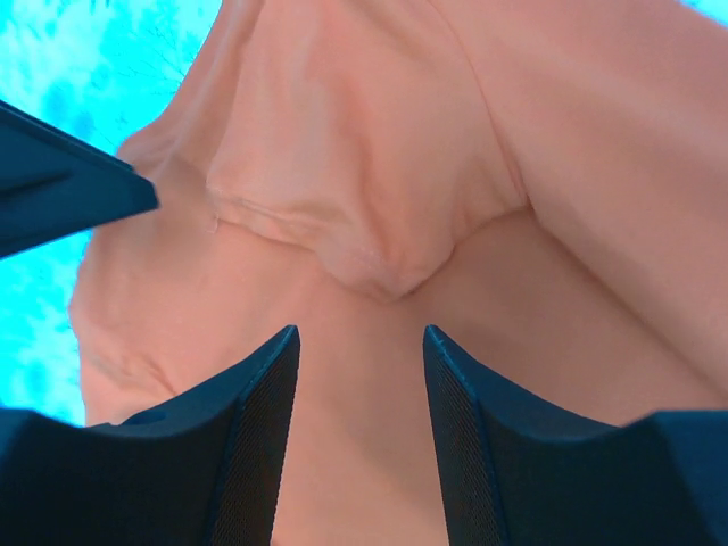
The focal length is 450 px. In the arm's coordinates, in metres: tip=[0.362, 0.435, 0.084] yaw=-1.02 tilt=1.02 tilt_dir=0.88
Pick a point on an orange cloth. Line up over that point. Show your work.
Orange cloth: at (498, 171)
Spot straight below the gripper: (425, 327)
Error right in the picture ≈ 0.036 m
Error up in the picture ≈ 0.064 m
Picture right, in the arm's axes = (cos(yaw), sin(yaw)) = (cos(-1.02), sin(-1.02)) = (0.523, -0.852)
Picture up, in the arm's axes = (-sin(yaw), cos(yaw)) = (0.852, 0.523)
Move = error right × picture right + error up × picture up = 0.036 × (0.523, -0.852) + 0.064 × (0.852, 0.523) = (0.073, 0.003) m
New position = tip + move = (0.362, 0.435) + (0.073, 0.003) = (0.435, 0.438) m
Distance to move = √(0.073² + 0.003²) = 0.073 m
Lined up to begin with (within 0.02 m)? 0.073 ≥ 0.02, so no
